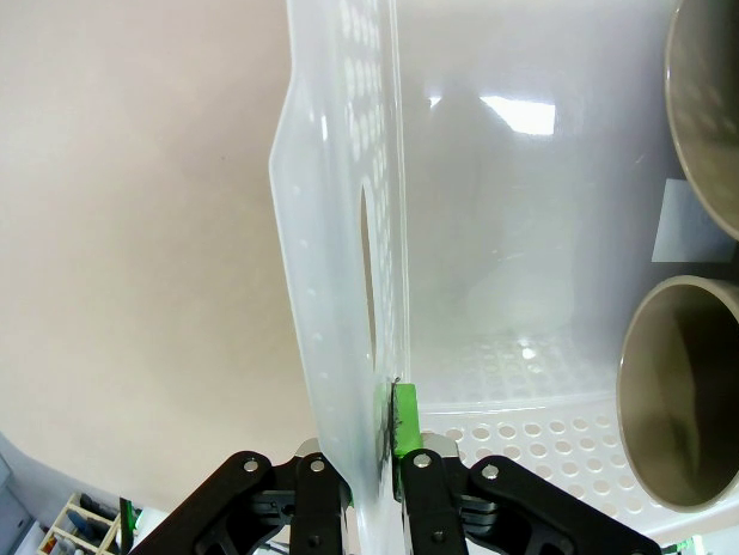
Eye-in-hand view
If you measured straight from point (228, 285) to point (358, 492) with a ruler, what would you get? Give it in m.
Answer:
Around 0.127 m.
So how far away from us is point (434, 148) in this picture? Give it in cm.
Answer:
Its depth is about 16.0 cm.
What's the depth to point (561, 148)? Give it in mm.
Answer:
Depth: 156 mm.
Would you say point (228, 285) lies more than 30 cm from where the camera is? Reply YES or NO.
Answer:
NO
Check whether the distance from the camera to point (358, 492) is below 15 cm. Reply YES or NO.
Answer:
YES
